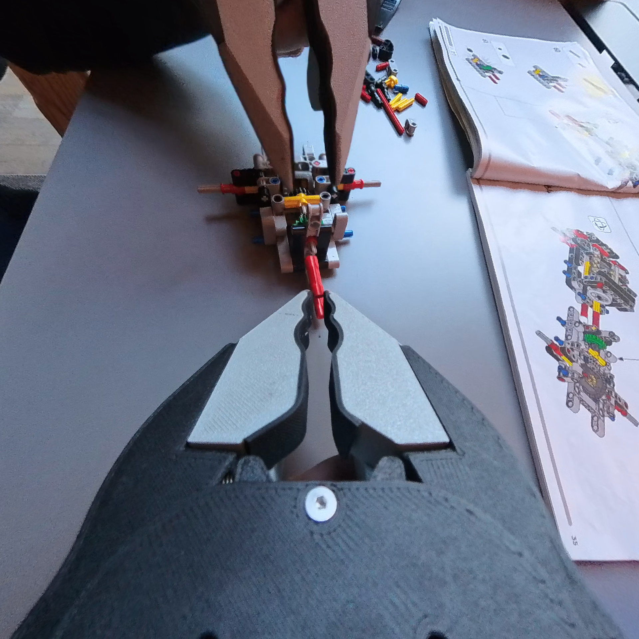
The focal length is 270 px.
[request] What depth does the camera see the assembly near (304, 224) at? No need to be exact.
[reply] 16 cm
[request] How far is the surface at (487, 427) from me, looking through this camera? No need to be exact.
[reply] 7 cm
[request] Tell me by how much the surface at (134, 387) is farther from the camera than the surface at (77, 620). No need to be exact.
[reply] 11 cm
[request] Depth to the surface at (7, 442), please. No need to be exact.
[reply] 13 cm
